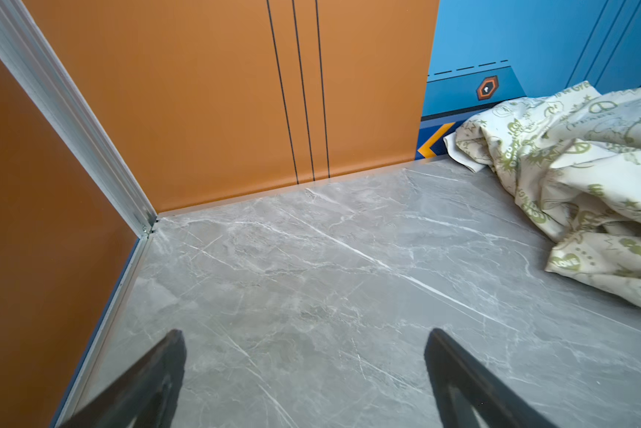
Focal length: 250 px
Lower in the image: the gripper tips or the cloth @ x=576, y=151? the gripper tips
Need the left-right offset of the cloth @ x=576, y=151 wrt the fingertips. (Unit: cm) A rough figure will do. right by 34 cm
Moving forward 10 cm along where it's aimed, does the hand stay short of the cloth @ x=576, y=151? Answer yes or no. yes
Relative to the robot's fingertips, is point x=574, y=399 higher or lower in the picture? lower
